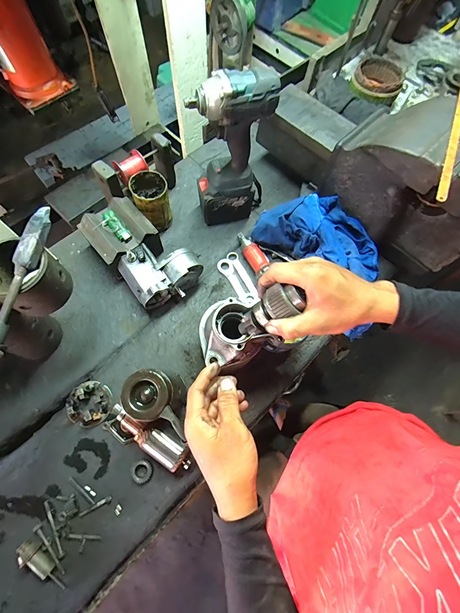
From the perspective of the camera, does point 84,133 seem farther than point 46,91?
Yes

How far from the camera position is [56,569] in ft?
1.461

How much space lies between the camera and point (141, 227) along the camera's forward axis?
56.1 cm

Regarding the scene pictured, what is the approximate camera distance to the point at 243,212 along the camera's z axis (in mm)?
667

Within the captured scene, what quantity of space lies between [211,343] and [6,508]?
44.5 centimetres

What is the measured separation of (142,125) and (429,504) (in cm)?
130.0

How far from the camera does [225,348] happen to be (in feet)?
1.438

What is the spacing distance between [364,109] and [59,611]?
1218 millimetres

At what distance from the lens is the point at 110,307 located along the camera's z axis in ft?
1.944

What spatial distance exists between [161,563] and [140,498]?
0.978m

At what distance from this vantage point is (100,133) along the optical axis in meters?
1.327

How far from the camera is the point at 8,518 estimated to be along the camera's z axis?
1.528 ft

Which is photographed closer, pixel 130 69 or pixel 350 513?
pixel 350 513

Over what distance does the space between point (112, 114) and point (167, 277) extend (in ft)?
2.655

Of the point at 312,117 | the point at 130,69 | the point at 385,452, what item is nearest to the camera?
the point at 385,452

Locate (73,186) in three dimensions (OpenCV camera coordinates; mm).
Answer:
(-498, -382, 891)

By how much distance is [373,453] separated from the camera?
32.9 cm

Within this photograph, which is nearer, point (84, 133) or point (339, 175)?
point (339, 175)

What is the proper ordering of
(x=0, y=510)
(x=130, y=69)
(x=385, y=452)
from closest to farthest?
(x=385, y=452) < (x=0, y=510) < (x=130, y=69)

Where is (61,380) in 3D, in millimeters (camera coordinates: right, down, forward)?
(-329, 144, 548)

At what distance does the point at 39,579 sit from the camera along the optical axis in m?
0.434

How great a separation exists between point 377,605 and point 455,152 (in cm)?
53.2

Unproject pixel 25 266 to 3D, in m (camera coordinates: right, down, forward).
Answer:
(-0.256, -0.050, 0.351)
